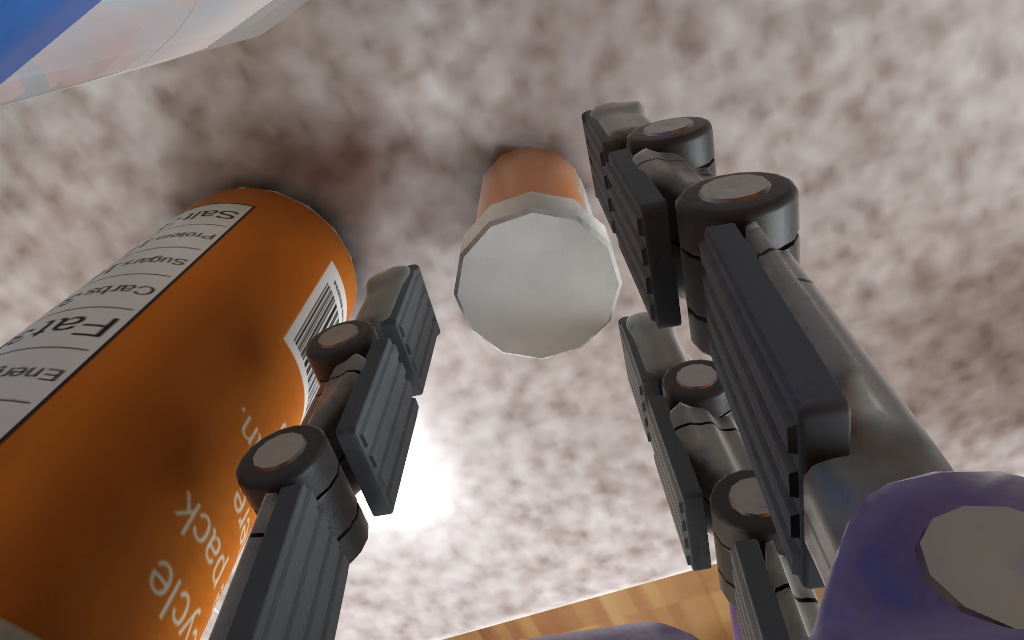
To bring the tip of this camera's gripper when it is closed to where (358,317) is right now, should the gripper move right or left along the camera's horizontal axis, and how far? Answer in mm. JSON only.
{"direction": "left", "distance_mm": 35}

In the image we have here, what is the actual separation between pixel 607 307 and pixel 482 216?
0.127 ft

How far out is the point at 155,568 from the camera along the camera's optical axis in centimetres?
10.6

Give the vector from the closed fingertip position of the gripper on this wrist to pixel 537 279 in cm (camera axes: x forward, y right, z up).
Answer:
(1.2, 0.5, 0.9)

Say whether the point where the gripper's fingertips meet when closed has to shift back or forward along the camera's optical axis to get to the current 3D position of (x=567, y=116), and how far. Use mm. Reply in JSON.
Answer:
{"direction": "forward", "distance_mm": 63}

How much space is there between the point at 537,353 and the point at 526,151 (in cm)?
7.5

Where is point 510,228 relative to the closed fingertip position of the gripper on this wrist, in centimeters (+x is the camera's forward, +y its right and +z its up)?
(0.5, -0.2, 2.1)

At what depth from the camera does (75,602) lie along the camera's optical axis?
92 mm

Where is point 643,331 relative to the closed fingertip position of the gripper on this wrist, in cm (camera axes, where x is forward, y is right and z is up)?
(1.2, 3.1, -0.3)

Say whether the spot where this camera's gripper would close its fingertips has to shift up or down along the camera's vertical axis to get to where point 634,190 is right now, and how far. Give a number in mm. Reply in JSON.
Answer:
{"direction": "up", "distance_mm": 18}

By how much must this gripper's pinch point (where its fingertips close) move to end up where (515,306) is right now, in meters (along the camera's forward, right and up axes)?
(0.015, 0.000, 0.003)

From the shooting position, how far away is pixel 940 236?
0.229m

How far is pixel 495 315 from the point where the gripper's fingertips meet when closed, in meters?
0.017

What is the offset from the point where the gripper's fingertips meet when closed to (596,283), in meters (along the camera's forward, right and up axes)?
(0.012, 0.019, 0.008)

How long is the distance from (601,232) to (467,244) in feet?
0.107

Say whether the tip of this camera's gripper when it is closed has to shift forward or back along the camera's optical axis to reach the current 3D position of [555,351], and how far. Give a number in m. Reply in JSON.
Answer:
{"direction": "forward", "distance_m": 0.021}

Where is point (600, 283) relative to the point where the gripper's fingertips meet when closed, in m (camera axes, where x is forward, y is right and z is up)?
(0.012, 0.020, 0.008)

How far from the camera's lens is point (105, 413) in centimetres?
11.5

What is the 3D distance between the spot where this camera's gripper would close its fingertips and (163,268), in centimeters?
8.8

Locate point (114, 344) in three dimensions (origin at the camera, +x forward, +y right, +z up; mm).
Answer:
(129, -80, -5)
